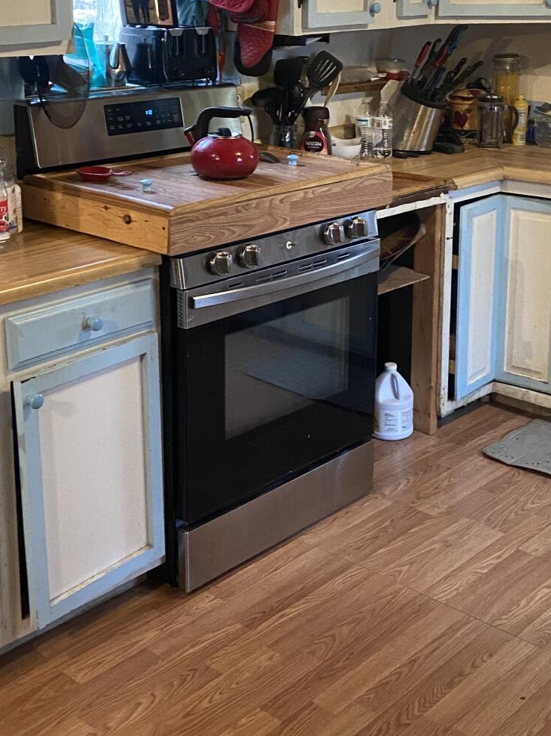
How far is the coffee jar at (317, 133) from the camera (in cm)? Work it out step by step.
Endpoints: (315, 105), (315, 153)
Physical span ≈ 16.0 cm
Apparent span = 153 − 105 = 48 px
Focal length ≈ 1120 px
Depth = focal length × physical span / apparent span = 1120 × 16.0 / 48 = 373.3 cm
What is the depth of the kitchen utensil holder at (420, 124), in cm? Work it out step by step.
Endpoints: (401, 92), (401, 156)
Physical span ≈ 22.9 cm
Apparent span = 156 − 92 = 64 px
Depth = focal length × physical span / apparent span = 1120 × 22.9 / 64 = 400.8 cm
